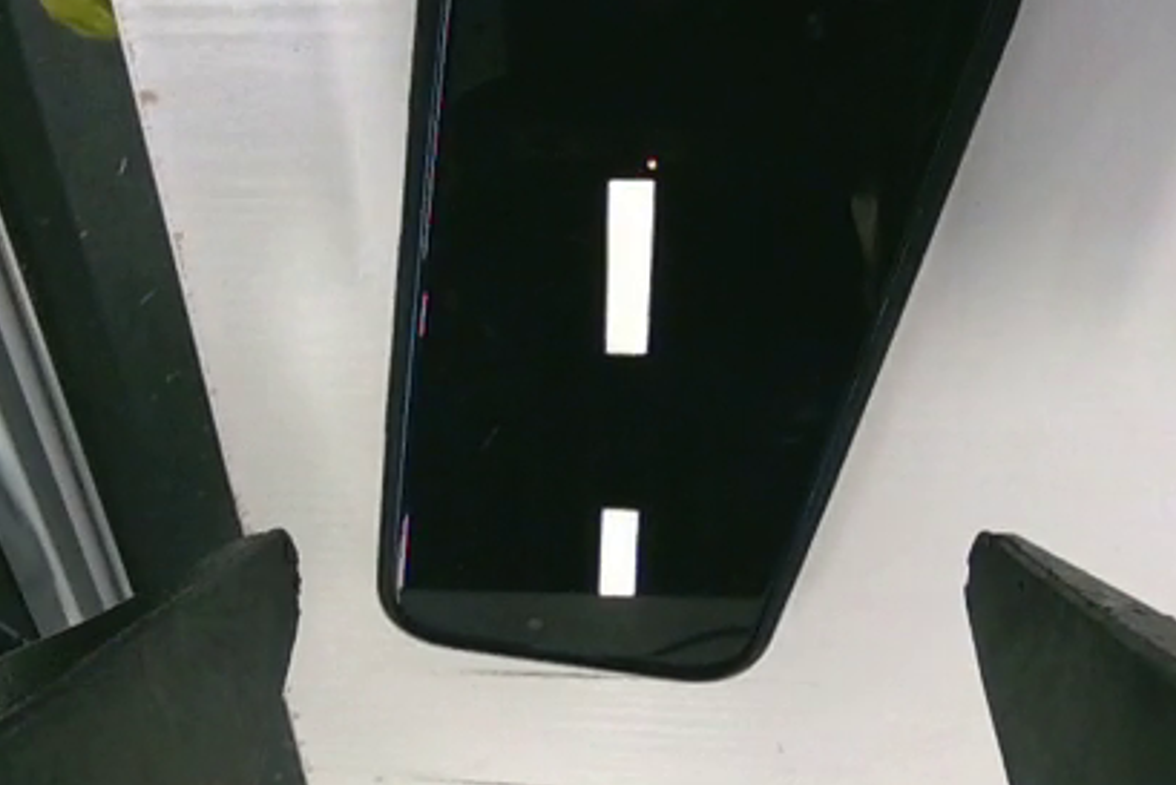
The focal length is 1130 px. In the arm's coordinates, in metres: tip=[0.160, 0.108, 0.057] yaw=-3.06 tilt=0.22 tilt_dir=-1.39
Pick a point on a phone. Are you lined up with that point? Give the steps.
Phone: at (714, 27)
Where the gripper would land: (636, 363)
Offset right in the picture ~ 0.010 m
Offset up in the picture ~ 0.054 m
Picture right, in the arm's axes = (cos(yaw), sin(yaw)) = (cos(-3.06), sin(-3.06)) = (-0.997, -0.082)
Picture up, in the arm's axes = (-sin(yaw), cos(yaw)) = (0.082, -0.997)
Move = offset right * picture right + offset up * picture up = 0.010 * (-0.997, -0.082) + 0.054 * (0.082, -0.997) = (-0.006, -0.055) m
Target = tip + move = (0.160, 0.108) + (-0.006, -0.055) = (0.154, 0.053) m
Length of the move = sqrt((-0.006)**2 + (-0.055)**2) = 0.055 m
Lined up (within 0.02 m)? 0.055 >= 0.02, so no
